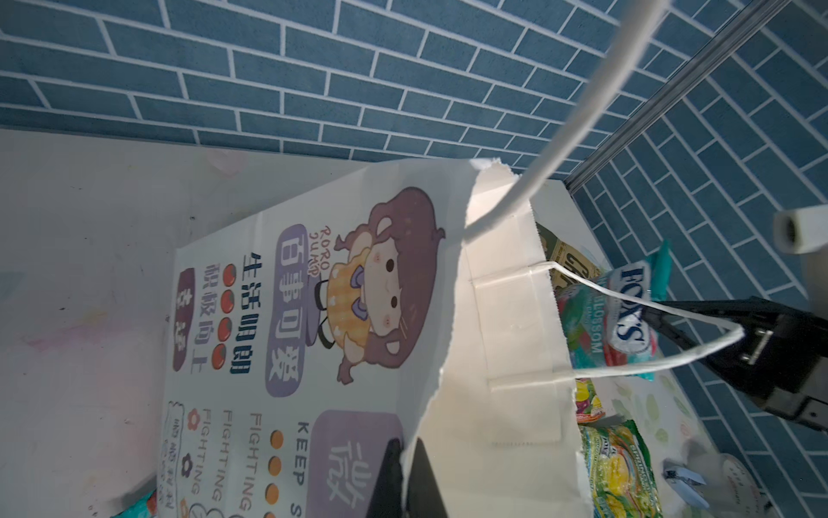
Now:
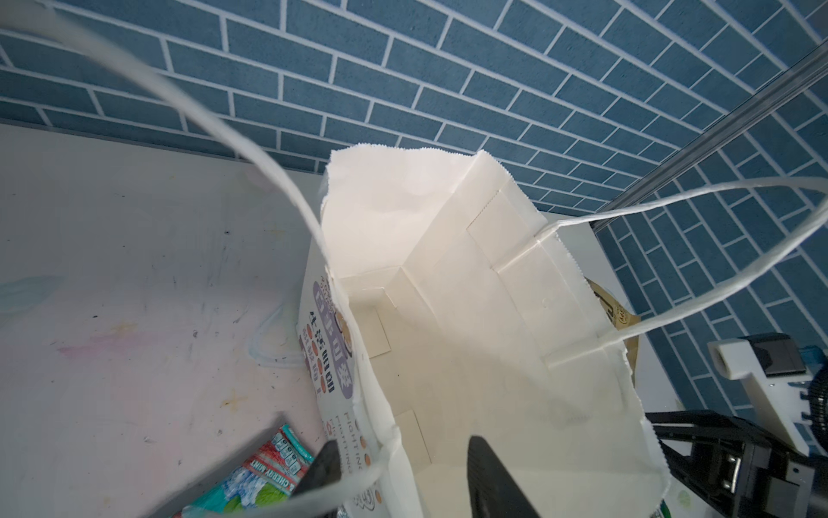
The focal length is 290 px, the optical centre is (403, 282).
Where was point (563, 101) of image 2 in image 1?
[523, 57]
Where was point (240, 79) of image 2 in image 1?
[188, 57]
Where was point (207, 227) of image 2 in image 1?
[171, 214]
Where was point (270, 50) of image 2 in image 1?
[214, 23]
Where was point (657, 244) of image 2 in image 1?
[630, 199]
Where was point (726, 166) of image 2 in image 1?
[691, 113]
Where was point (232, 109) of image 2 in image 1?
[185, 91]
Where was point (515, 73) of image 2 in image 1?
[471, 31]
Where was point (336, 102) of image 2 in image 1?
[291, 75]
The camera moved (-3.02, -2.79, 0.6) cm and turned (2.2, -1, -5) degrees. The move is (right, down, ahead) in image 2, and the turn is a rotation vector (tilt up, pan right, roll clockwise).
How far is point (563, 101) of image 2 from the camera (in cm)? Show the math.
In image 1: (523, 57)
Lens distortion: small, but non-square pixels can throw off triangulation
Depth by eye ≈ 48.2 cm
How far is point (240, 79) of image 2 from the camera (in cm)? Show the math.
In image 1: (188, 57)
Lens distortion: small, but non-square pixels can throw off triangulation
Depth by eye ≈ 37.5 cm
